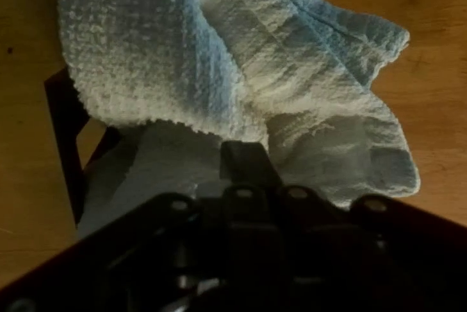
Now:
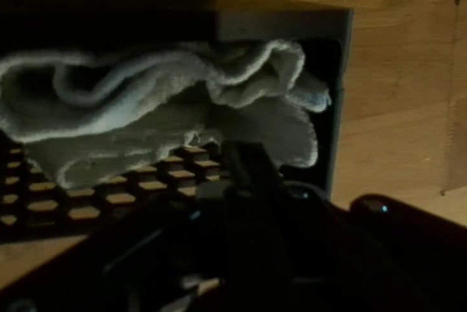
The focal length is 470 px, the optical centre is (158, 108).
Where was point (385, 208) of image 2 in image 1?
on the gripper
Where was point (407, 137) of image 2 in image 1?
out of view
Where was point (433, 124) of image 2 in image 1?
out of view
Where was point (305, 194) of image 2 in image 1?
on the gripper
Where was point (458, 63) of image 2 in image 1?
out of view
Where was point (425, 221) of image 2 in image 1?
on the gripper
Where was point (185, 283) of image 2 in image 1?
on the gripper
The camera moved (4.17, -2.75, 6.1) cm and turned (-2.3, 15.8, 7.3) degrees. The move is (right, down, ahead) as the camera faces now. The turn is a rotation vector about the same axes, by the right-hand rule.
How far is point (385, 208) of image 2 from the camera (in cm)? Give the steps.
In image 1: it moves with the camera, so can't triangulate
Depth: about 11.8 cm
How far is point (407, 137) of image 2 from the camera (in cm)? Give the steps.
In image 1: out of view, so can't triangulate
Depth: about 35.8 cm
